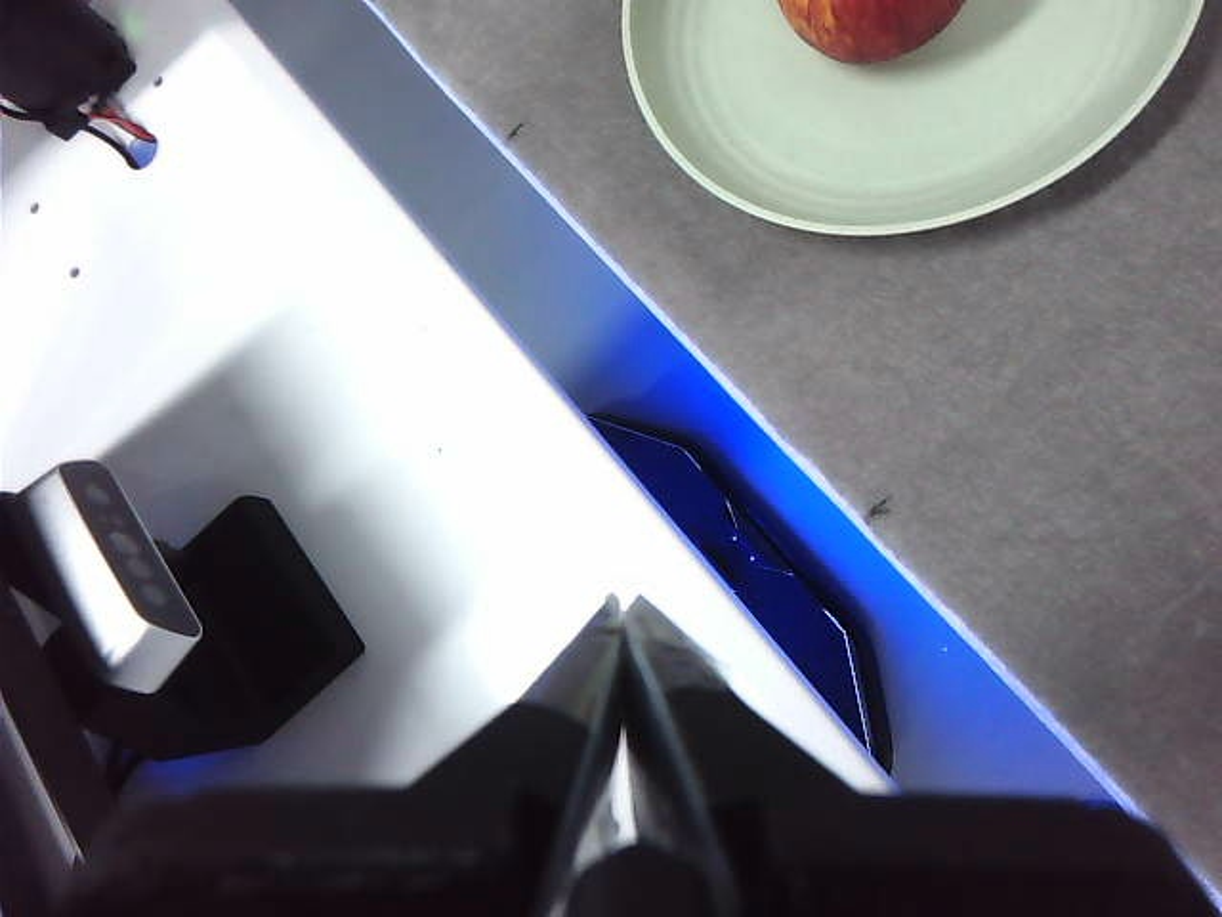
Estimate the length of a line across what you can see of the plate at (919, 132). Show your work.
True size ≈ 16.8 cm
Opposite edges: (644, 118), (1133, 118)
Size in the image = 1133 - 644 = 489 px
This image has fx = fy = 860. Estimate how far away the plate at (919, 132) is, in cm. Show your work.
Distance = focal length × true size / size in the image = 860 × 16.8 / 489 = 29.5 cm
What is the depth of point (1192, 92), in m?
0.294
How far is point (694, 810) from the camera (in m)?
0.080
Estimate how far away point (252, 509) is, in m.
0.371
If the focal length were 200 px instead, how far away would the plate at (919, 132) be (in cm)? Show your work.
Distance = focal length × true size / size in the image = 200 × 16.8 / 489 = 6.9 cm
